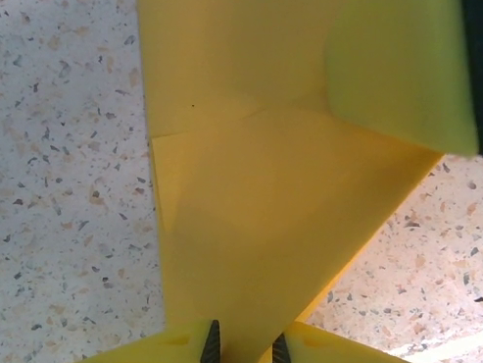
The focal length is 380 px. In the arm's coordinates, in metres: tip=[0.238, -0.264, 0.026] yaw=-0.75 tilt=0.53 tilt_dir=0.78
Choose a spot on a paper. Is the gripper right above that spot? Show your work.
Paper: pixel (262, 208)
Where the gripper would land: (245, 321)
Gap right in the image ≈ 0.005 m
Gap up in the image ≈ 0.032 m
Image right, in the arm's axes = (cos(yaw), sin(yaw)) = (cos(-0.75), sin(-0.75)) = (0.732, -0.682)
Image up, in the arm's axes = (-sin(yaw), cos(yaw)) = (0.682, 0.732)
Move = gap right * image right + gap up * image up = 0.005 * (0.732, -0.682) + 0.032 * (0.682, 0.732) = (0.025, 0.020) m
Goal = tip + move = (0.238, -0.264) + (0.025, 0.020) = (0.263, -0.244) m
Length of the move = sqrt(0.025^2 + 0.020^2) = 0.032 m
Lined up (within 0.02 m)? 0.032 >= 0.02, so no
